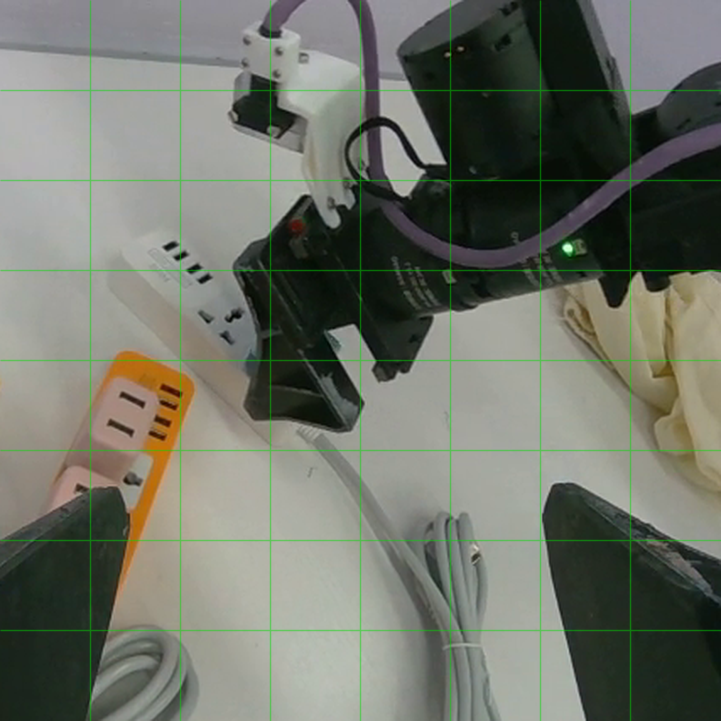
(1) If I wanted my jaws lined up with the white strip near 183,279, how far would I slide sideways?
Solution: left: 3.9 inches
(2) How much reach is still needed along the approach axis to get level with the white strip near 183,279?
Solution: approximately 10.9 inches
